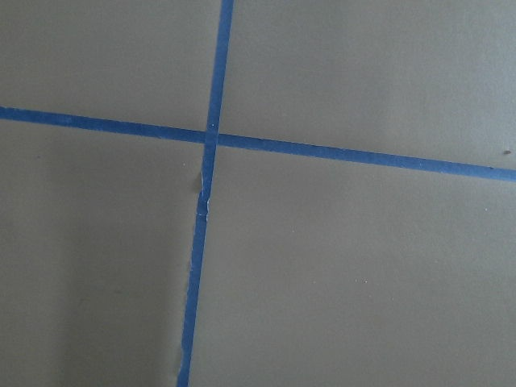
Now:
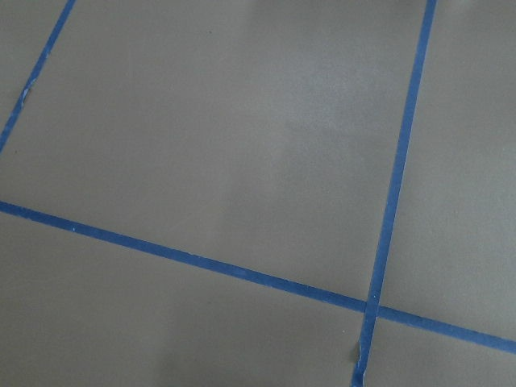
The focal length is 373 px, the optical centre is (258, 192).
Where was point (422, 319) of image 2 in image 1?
[263, 141]
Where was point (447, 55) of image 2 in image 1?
out of view
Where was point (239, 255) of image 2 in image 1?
[61, 101]
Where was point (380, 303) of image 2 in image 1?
[220, 131]
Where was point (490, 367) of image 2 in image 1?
[328, 176]
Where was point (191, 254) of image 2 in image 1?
[4, 107]
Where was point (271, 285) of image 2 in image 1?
[102, 129]
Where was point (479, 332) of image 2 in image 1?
[318, 146]
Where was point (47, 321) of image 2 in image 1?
out of view
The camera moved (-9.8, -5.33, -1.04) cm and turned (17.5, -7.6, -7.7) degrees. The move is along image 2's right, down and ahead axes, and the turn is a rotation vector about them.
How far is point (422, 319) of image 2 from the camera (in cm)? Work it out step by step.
Same point in image 1: (263, 141)
Lens distortion: small
With the camera's turn undone = (263, 141) rotated by (-17.5, 7.6, 7.7) degrees = (312, 260)
Shift in x = 312 - 422 = -110 px
Pixels from centre = 312 - 258 = 54 px
Depth = (focal length · move right - pixels from centre · move ahead) / shift = (373 · (-9.8) - 54 · (-1.04)) / (-110) = (-3655.4 - (-56.16)) / (-110) = -3599.24 / (-110) = 32.7 cm
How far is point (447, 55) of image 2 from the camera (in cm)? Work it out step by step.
Same point in image 1: out of view, so can't triangulate
Depth ≈ 39.1 cm
